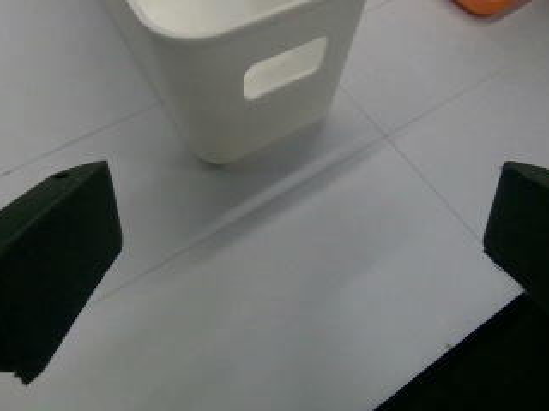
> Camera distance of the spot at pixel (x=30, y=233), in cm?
It's roughly 6.2 centimeters from the lens.
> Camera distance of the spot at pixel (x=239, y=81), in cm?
It's roughly 14.9 centimeters from the lens.
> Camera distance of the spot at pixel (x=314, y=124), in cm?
It's roughly 22.2 centimeters from the lens.
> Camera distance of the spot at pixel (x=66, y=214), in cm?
It's roughly 7.0 centimeters from the lens.
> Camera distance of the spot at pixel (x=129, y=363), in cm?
It's roughly 16.5 centimeters from the lens.
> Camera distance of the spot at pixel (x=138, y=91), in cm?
It's roughly 23.1 centimeters from the lens.
